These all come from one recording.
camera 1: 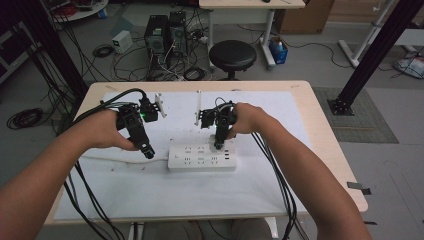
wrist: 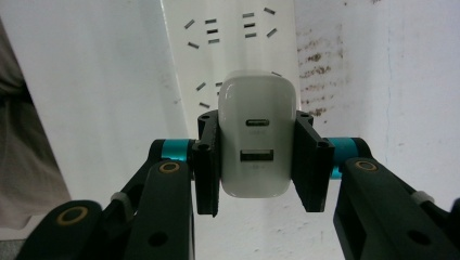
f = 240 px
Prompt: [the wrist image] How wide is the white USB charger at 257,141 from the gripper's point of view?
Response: around 1.2 in

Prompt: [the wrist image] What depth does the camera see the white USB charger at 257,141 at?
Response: around 3.9 in

